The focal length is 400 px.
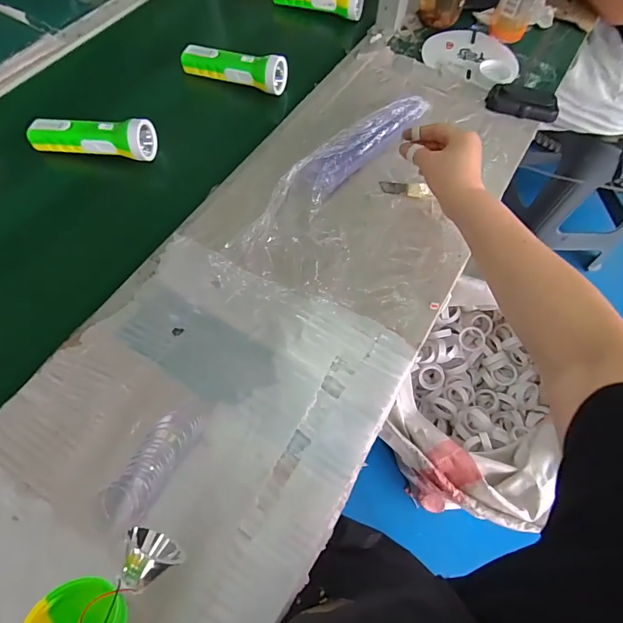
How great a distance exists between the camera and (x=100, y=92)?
0.627 meters

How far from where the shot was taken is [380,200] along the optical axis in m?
0.532

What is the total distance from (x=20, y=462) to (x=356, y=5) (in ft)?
2.481

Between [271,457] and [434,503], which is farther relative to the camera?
[434,503]

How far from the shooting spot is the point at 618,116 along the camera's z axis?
0.780 metres

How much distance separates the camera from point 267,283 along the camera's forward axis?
47.2 centimetres

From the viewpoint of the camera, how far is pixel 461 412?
820mm

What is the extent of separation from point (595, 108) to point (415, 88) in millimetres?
451

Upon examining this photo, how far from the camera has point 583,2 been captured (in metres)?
0.636

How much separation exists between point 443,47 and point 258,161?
13.84 inches

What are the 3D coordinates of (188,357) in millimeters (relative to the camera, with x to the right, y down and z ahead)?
(-133, 50, 435)

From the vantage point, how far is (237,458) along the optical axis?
1.283 ft

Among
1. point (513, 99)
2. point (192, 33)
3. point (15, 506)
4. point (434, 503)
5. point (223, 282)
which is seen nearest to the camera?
point (15, 506)

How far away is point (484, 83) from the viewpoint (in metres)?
0.594

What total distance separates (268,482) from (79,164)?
19.05 inches

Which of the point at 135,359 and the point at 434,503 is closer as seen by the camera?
the point at 135,359

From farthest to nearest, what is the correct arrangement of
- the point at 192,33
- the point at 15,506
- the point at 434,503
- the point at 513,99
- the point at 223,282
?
the point at 434,503 > the point at 192,33 > the point at 513,99 > the point at 223,282 > the point at 15,506

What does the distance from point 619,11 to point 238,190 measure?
2.035ft

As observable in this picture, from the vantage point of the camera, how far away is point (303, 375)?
432 mm

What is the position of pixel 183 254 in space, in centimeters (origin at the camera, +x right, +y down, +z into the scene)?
(-15.5, -6.9, 48.7)

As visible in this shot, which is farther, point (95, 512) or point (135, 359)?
point (135, 359)

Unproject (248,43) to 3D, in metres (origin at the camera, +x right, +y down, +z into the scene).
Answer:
(-0.113, -0.482, 0.723)

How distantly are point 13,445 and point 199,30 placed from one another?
690 millimetres
